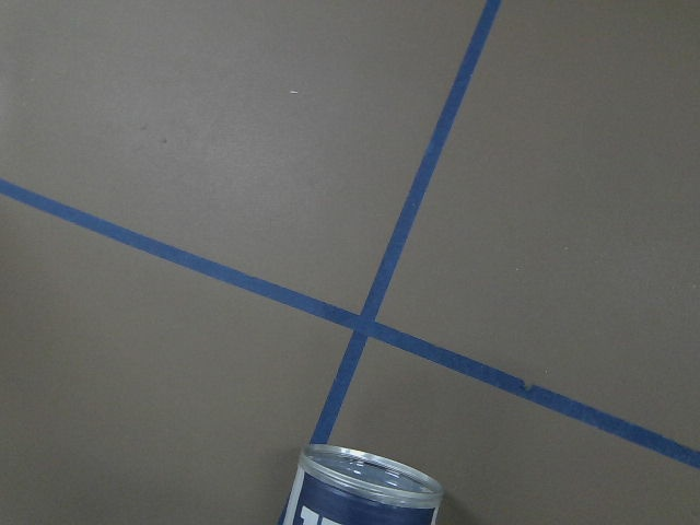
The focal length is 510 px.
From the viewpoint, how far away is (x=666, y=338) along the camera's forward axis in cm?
29.4

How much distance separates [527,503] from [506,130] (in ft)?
0.749

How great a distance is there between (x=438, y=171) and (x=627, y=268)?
130mm

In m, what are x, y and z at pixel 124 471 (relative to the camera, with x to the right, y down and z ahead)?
(-0.143, 0.131, 0.320)

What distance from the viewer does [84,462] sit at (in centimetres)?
32.4

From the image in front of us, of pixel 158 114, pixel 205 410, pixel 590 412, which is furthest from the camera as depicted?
pixel 158 114

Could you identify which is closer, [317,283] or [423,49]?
[317,283]

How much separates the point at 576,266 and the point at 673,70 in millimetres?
148

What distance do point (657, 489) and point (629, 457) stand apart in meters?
0.021

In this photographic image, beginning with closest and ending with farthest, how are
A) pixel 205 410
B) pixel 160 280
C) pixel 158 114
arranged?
1. pixel 205 410
2. pixel 160 280
3. pixel 158 114

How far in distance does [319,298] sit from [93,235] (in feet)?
0.559

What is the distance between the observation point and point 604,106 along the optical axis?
12.98 inches

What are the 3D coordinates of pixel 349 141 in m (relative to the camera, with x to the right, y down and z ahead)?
(0.000, -0.084, 0.348)

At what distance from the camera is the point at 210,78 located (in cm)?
37.4

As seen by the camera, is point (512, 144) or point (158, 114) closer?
point (512, 144)

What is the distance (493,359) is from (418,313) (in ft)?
0.172

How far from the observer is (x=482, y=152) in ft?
1.095

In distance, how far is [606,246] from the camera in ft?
1.016

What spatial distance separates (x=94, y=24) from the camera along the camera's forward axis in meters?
0.399

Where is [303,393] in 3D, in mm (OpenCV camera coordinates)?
(-29, 80, 315)

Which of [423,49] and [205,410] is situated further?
[423,49]

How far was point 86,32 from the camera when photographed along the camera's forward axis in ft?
1.308

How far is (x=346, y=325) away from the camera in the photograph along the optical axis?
320mm
